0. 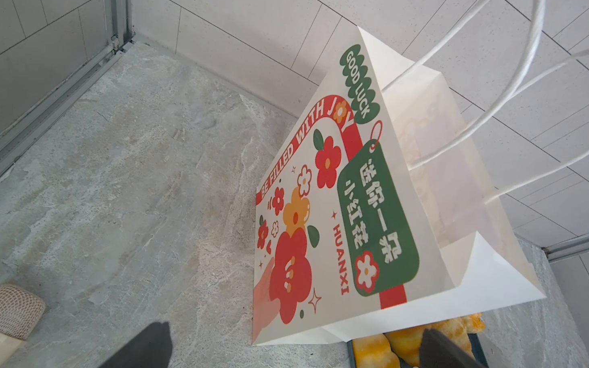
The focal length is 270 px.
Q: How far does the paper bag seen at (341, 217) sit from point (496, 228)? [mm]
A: roughly 111 mm
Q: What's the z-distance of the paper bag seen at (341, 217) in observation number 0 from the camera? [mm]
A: roughly 211 mm
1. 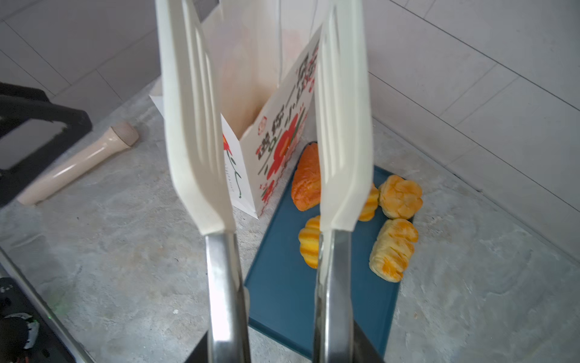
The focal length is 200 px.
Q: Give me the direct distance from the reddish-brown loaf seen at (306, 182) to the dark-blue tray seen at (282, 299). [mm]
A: roughly 209 mm
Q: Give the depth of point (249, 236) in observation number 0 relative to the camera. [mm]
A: roughly 391 mm
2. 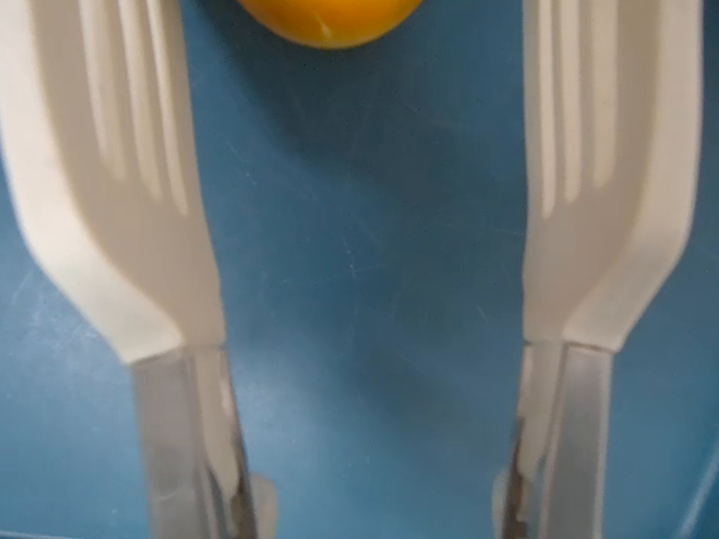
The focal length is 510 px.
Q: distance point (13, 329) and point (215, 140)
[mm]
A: roughly 63 mm
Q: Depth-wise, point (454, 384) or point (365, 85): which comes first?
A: point (365, 85)
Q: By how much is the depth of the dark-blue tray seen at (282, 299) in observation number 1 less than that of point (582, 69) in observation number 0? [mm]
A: 65 mm
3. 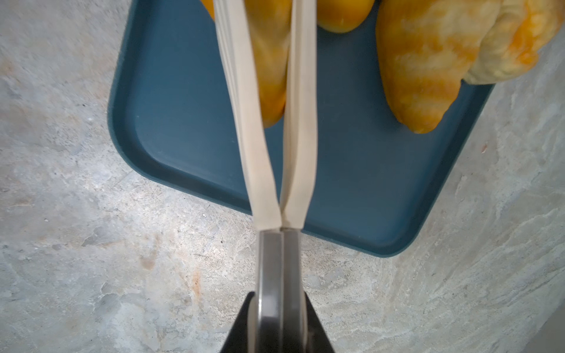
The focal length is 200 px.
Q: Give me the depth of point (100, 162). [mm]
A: roughly 136 mm
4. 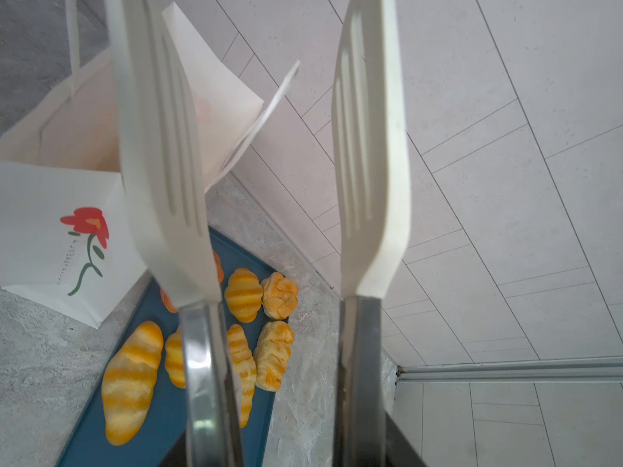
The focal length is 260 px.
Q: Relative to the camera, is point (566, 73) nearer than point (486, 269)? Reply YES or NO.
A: YES
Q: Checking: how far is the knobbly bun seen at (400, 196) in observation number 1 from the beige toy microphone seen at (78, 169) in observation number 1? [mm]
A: roughly 650 mm
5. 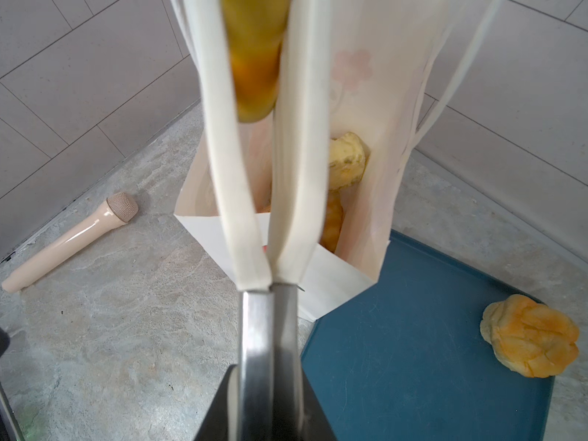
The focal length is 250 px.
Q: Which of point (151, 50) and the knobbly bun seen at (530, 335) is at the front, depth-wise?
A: the knobbly bun seen at (530, 335)
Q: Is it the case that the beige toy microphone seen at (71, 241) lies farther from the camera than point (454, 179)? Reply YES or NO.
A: NO
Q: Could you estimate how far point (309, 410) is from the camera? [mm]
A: roughly 66 mm
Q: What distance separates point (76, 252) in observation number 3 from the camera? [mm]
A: roughly 145 mm
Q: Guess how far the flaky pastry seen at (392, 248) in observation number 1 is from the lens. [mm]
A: roughly 374 mm
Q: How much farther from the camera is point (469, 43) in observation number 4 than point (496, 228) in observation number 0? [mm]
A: 186 mm
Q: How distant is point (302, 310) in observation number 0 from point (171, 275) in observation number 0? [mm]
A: roughly 176 mm
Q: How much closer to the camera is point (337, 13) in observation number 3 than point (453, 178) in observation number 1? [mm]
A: 357 mm
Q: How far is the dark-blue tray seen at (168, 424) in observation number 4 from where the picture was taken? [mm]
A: roughly 323 mm
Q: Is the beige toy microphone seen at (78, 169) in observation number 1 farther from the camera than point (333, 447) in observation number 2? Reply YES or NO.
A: YES
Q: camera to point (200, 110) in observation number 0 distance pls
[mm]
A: roughly 463 mm
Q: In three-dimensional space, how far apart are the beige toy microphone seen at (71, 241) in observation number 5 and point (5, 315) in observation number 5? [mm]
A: roughly 155 mm
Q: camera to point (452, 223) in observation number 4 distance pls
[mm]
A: roughly 526 mm
